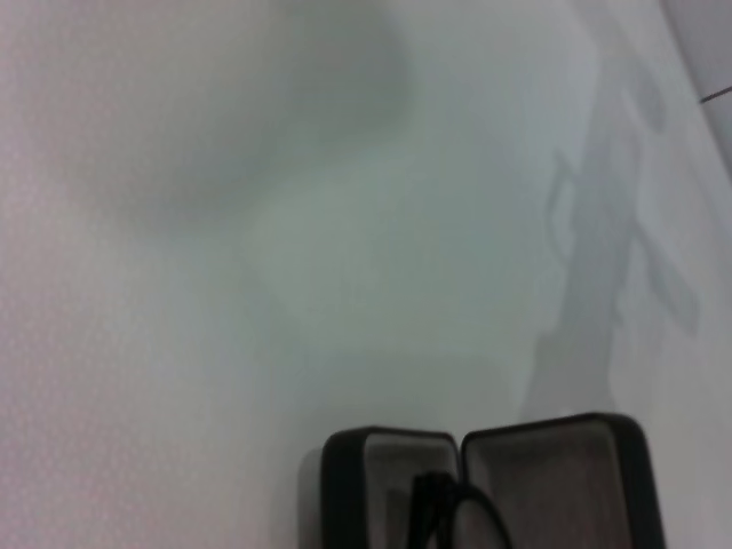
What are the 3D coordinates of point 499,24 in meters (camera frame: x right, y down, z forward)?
(0.075, -0.151, 0.417)

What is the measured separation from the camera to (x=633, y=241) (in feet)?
1.657

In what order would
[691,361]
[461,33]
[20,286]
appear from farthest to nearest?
[691,361]
[461,33]
[20,286]

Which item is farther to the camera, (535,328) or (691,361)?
(691,361)

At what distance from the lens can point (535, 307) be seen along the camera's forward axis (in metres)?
0.378

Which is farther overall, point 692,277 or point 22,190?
point 692,277

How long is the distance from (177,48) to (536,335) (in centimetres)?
23.2

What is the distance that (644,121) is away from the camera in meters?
0.574

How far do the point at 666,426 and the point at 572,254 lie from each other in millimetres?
145

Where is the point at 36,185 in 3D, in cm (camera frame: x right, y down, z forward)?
(-9.2, -2.5, 19.1)

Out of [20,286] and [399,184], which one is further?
[399,184]

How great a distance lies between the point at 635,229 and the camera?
0.513 metres

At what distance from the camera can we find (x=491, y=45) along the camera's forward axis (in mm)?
404

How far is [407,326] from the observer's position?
0.959 ft

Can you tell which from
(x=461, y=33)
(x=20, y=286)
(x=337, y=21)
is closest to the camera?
(x=20, y=286)

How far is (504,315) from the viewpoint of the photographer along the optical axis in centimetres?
35.3

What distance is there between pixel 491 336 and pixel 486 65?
16.0 centimetres

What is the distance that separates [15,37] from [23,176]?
0.135 ft

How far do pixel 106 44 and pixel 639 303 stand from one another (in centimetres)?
39.4

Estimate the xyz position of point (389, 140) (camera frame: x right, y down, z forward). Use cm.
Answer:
(0.7, -6.1, 31.2)

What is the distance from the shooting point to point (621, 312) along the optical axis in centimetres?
46.1

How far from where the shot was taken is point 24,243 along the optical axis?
0.611ft

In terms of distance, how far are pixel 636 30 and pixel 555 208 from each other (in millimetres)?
276
